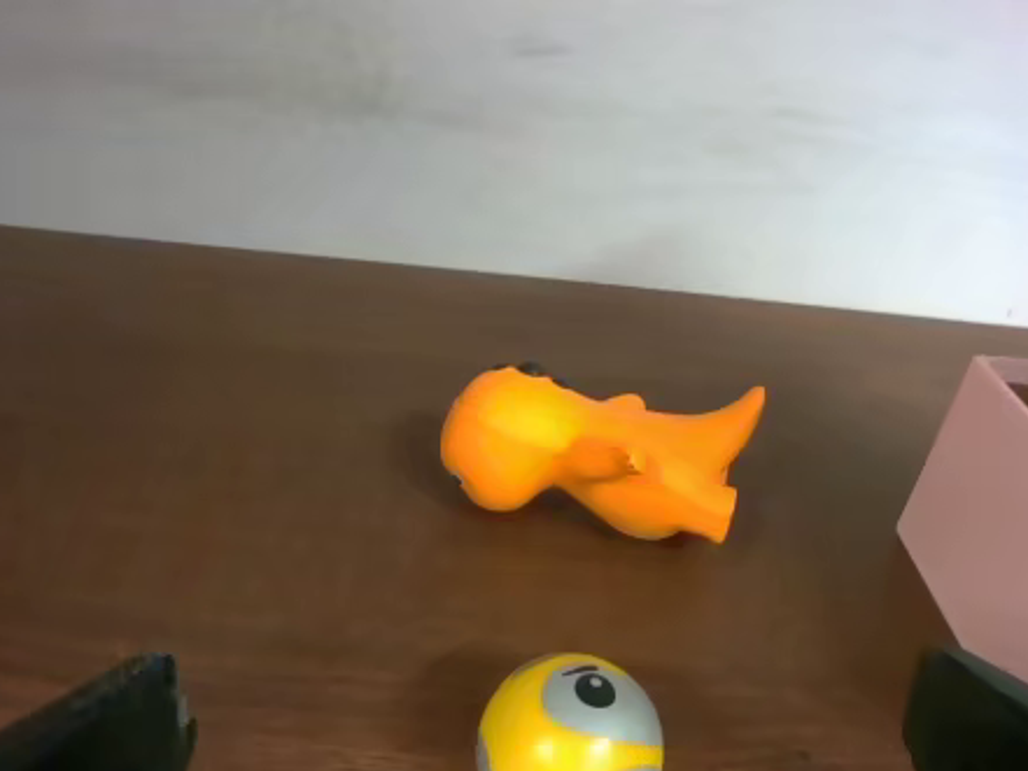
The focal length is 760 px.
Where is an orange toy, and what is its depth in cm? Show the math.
Pixel: (637, 462)
Edge pixels: (444, 436), (729, 466)
Span in the image = sqrt((729 - 444)^2 + (466 - 436)^2) = 287 px
Real span: about 12.9 cm
Depth = focal length * real span / span in the image = 760 * 12.9 / 287 = 34.2 cm
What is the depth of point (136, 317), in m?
0.502
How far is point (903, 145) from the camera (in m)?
0.555
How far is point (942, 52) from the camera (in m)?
0.520
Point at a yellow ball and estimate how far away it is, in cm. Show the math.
Pixel: (569, 725)
Edge pixels: (479, 746), (660, 746)
Span in the image = 660 - 479 = 181 px
Real span: about 5.5 cm
Depth = focal length * real span / span in the image = 760 * 5.5 / 181 = 23.1 cm
